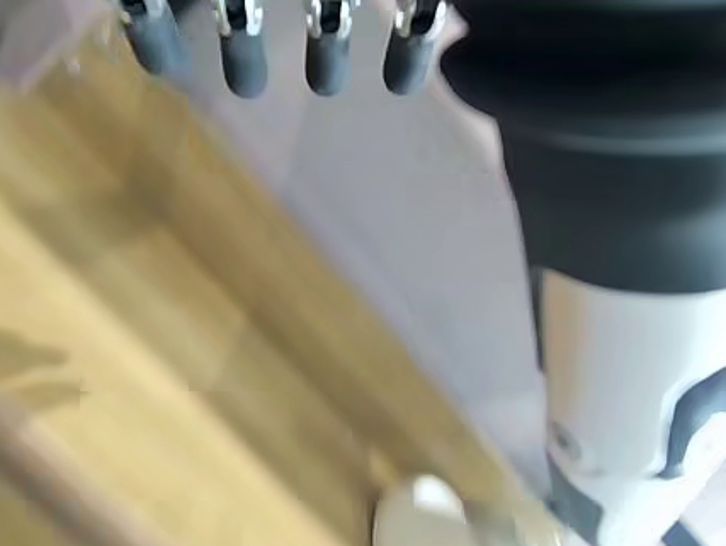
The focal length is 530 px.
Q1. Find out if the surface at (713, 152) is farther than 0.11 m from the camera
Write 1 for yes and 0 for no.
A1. 0

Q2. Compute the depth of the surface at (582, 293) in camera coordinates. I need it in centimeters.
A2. Looks like 9.2 cm.

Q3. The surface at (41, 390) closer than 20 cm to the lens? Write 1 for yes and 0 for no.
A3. 1

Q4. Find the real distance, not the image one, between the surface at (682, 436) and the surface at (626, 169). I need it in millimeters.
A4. I'd say 67 mm.

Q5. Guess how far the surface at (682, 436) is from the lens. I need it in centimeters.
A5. The camera is 11.2 cm from the surface at (682, 436).

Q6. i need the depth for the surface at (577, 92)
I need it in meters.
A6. 0.064 m, roughly.

